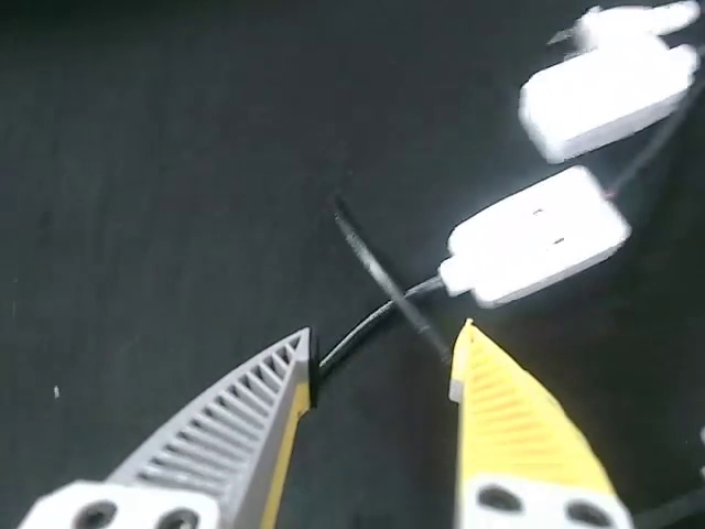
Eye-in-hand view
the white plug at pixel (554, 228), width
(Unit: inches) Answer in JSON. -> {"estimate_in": 1.2}
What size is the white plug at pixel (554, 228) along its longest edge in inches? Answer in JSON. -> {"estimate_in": 2.3}
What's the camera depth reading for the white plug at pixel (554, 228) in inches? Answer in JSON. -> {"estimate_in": 6.3}
